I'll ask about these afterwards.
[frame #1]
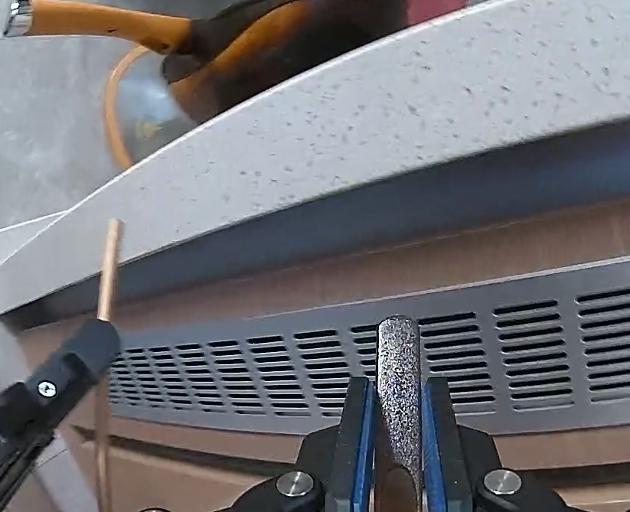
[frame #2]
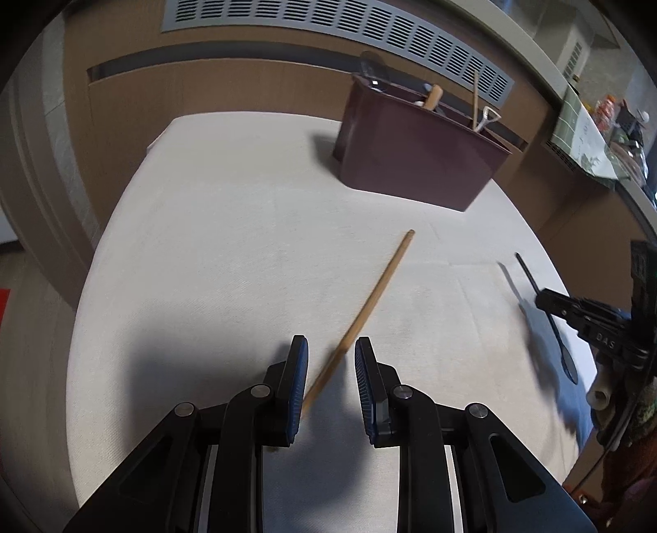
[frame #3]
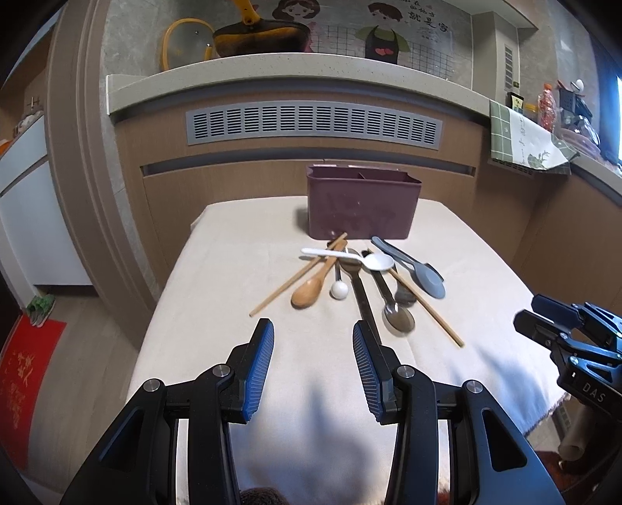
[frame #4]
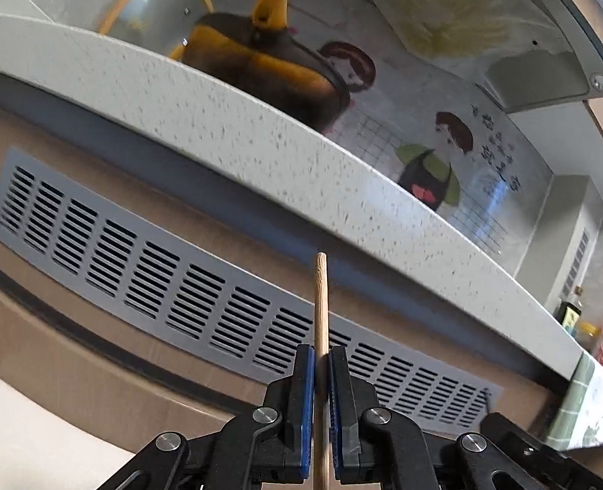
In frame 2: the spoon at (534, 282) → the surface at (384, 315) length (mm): 193
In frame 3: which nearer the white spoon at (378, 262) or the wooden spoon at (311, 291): wooden spoon
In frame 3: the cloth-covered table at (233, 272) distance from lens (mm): 323
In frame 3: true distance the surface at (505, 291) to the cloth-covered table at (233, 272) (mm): 430
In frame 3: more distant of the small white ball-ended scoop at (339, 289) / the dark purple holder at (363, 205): dark purple holder
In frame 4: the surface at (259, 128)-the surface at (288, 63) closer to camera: surface at (259, 128)
